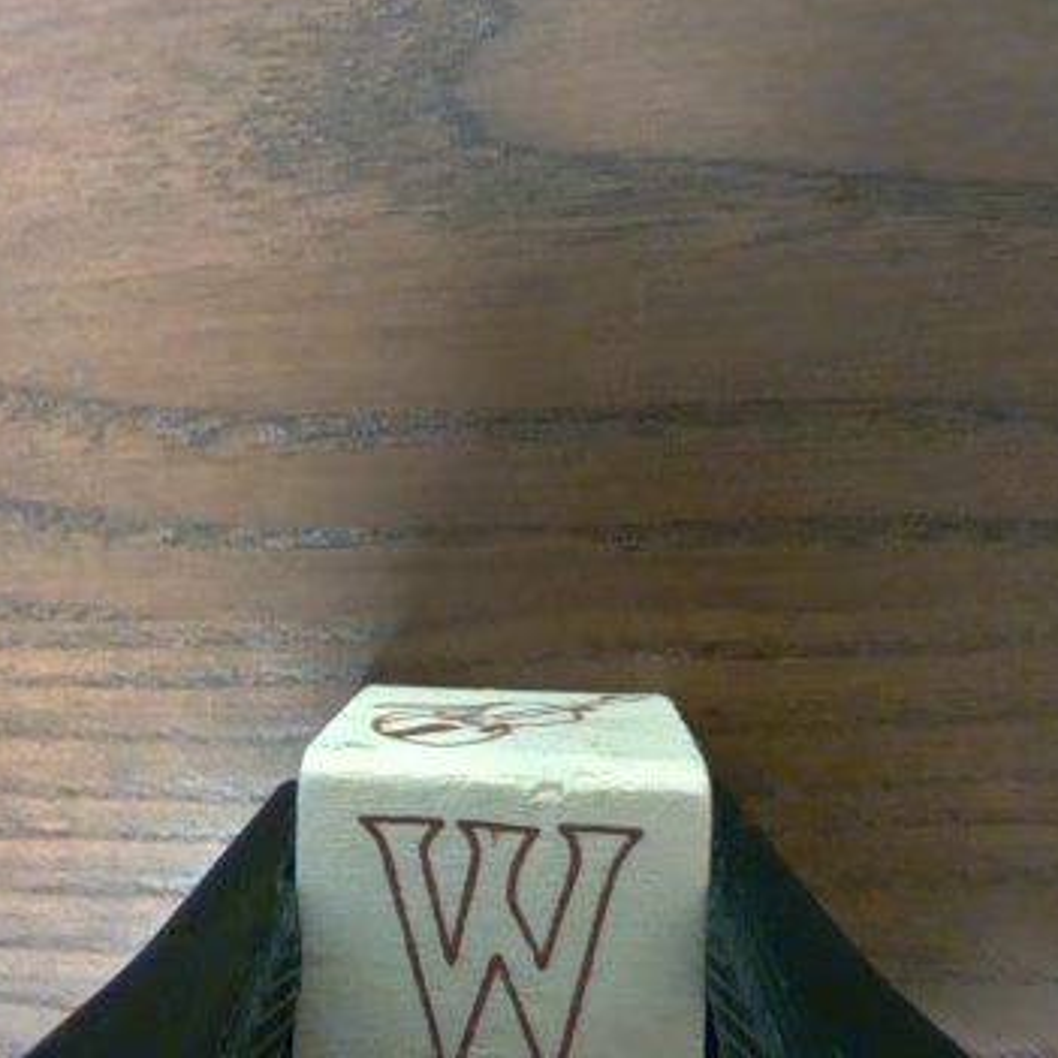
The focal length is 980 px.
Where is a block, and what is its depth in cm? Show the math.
Position in the image: (504, 806)
Endpoints: (299, 872), (706, 872)
Apparent size = 706 − 299 = 407 px
Physical size ≈ 3.3 cm
Distance = focal length × physical size / apparent size = 980 × 3.3 / 407 = 7.9 cm
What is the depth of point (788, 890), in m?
0.07
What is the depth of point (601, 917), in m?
0.08
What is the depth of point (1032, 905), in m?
0.10
